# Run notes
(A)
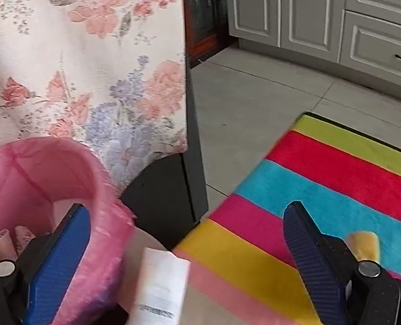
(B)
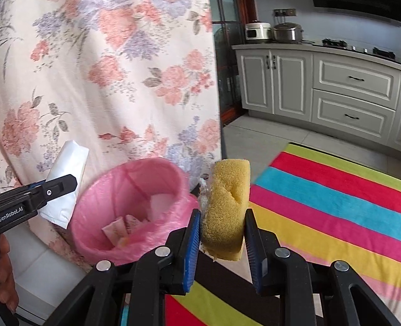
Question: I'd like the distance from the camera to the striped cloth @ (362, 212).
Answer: approx. 0.256 meters

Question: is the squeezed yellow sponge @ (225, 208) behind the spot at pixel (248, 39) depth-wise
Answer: no

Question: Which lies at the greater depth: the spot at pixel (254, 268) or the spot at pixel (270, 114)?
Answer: the spot at pixel (270, 114)

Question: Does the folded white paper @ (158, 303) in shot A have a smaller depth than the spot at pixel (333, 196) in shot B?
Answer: yes

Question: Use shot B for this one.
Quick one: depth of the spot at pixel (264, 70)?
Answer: approx. 1.589 meters

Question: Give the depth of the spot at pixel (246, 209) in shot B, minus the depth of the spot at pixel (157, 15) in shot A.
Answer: -0.372 meters

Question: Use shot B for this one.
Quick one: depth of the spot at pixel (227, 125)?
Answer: approx. 2.015 meters

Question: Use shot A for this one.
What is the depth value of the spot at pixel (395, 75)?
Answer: approx. 1.314 meters

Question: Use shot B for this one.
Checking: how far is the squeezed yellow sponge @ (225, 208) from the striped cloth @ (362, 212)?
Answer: approx. 0.320 meters

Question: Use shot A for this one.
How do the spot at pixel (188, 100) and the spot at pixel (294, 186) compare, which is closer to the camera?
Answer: the spot at pixel (294, 186)

